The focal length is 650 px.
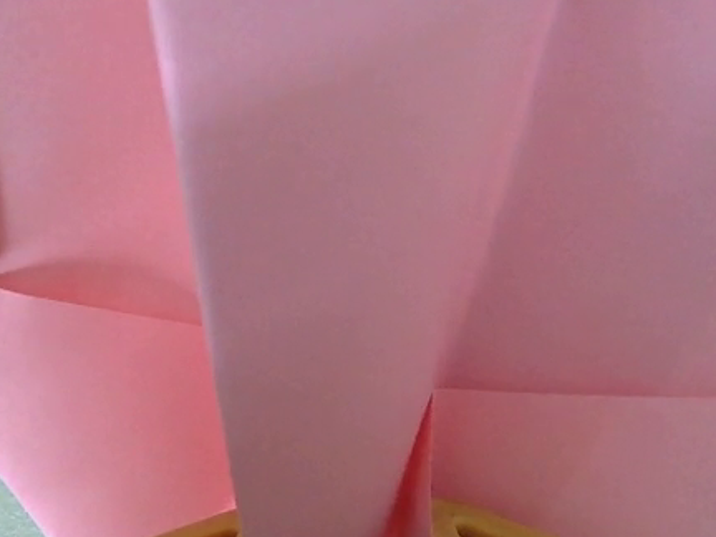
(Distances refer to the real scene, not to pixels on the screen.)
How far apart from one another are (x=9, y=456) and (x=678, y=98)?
133 millimetres

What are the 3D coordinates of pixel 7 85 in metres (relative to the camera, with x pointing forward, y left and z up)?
(0.112, 0.061, 0.032)

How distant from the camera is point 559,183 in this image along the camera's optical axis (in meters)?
0.085

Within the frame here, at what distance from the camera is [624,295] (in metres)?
0.084

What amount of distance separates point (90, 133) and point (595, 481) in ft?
0.311

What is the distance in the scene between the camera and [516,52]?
83mm

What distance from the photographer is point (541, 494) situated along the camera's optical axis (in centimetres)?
9.2

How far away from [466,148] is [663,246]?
1.08 inches

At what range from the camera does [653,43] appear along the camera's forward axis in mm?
79

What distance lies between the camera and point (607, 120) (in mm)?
82

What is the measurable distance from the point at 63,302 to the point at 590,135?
0.092 metres

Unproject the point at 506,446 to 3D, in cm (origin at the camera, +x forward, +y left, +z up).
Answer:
(9.2, -2.1, -2.5)

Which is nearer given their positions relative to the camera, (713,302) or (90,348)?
(713,302)

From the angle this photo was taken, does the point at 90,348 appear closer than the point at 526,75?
No

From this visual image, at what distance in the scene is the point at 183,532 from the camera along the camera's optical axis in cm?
7.9

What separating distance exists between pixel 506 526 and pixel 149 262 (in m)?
0.069

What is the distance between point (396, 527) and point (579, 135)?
0.183ft

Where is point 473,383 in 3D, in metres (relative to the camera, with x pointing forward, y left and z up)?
(0.092, -0.016, -0.016)

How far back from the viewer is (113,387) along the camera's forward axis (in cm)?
11.6

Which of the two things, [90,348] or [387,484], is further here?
[90,348]

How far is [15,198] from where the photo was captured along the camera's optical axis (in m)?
0.116
